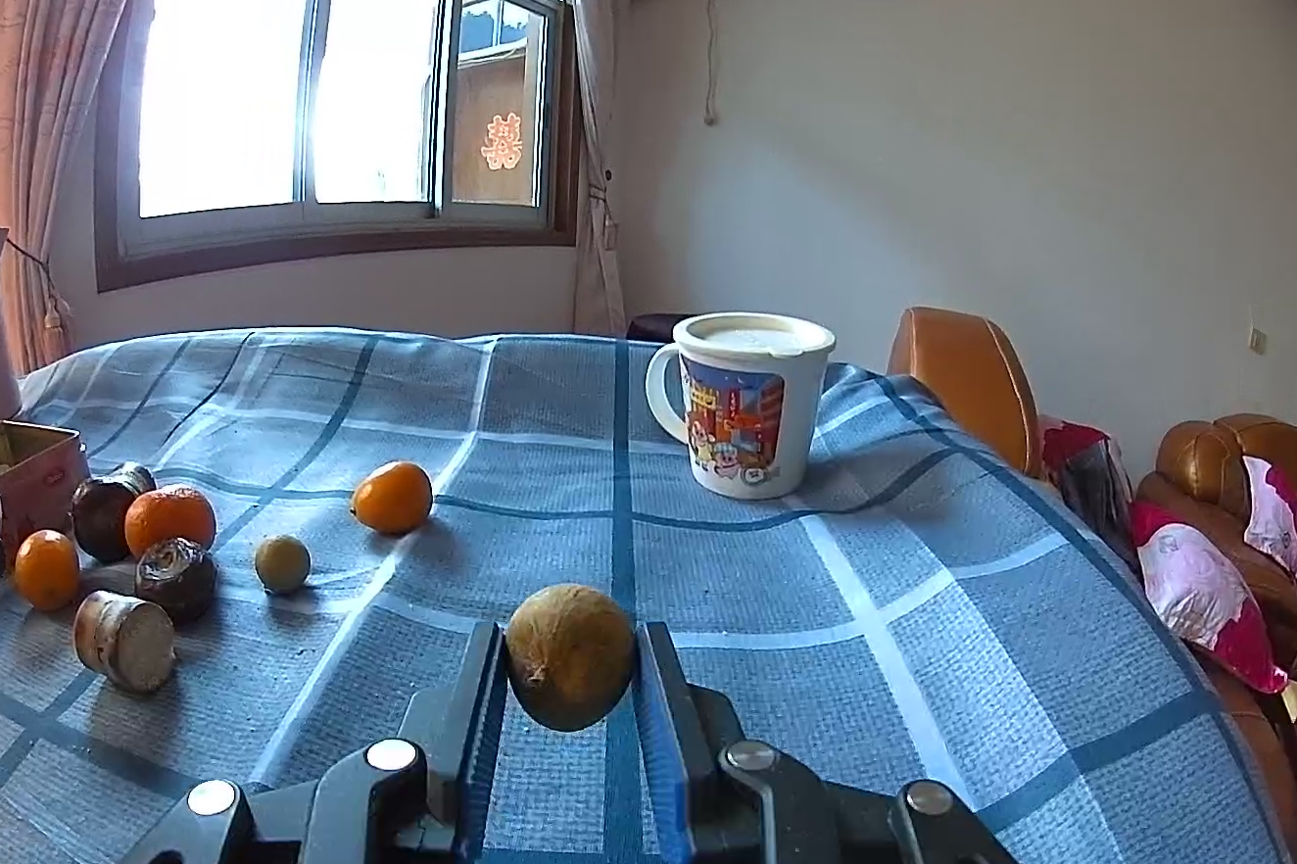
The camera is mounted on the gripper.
[request] is the small brown fruit thinner than 40 millimetres across
Write 1 for yes and 0 for no.
[reply] 1
